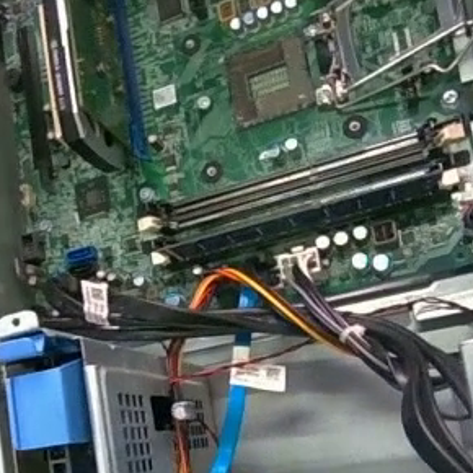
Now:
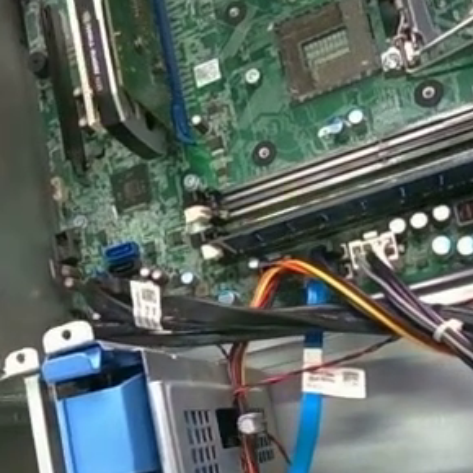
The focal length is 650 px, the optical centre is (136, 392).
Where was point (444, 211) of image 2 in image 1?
[362, 231]
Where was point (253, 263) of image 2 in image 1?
[197, 270]
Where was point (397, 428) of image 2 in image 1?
[318, 423]
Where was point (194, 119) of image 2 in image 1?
[151, 138]
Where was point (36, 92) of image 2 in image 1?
[10, 104]
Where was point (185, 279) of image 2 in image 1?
[137, 282]
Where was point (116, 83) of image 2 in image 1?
[77, 104]
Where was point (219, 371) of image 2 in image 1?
[157, 363]
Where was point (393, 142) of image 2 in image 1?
[323, 168]
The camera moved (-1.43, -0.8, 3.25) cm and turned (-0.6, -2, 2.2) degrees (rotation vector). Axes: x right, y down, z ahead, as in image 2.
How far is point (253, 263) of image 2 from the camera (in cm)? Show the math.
In image 1: (197, 270)
Lens distortion: small
With the camera's turn undone = (197, 270) rotated by (0.6, 2, -2.2) degrees = (215, 260)
Parallax in x = 215 - 253 = -38 px
Pixels from centre = 215 - 136 = 79 px
Depth = (focal length * move right - pixels from centre * move ahead) / parallax = (650 * (-1.43) - 79 * 3.25) / (-38) = (-929.5 - 256.75) / (-38) = -1186.25 / (-38) = 31.2 cm
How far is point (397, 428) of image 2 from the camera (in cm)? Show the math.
In image 1: (318, 423)
Lens distortion: small
With the camera's turn undone = (318, 423) rotated by (0.6, 2, -2.2) degrees = (344, 409)
Parallax in x = 344 - 397 = -53 px
Pixels from centre = 344 - 136 = 208 px
Depth = (focal length * move right - pixels from centre * move ahead) / parallax = (650 * (-1.43) - 208 * 3.25) / (-53) = (-929.5 - 676) / (-53) = -1605.5 / (-53) = 30.3 cm
